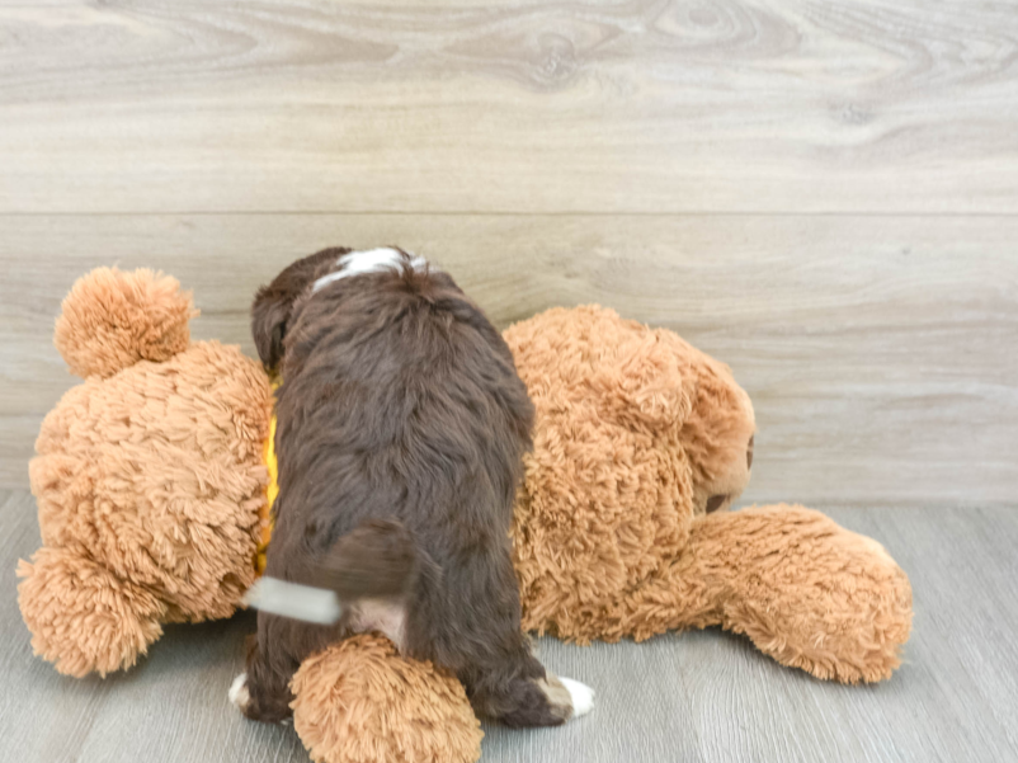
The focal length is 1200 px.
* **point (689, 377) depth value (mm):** 682
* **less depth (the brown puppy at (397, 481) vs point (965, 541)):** brown puppy at (397, 481)
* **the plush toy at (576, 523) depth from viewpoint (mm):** 675
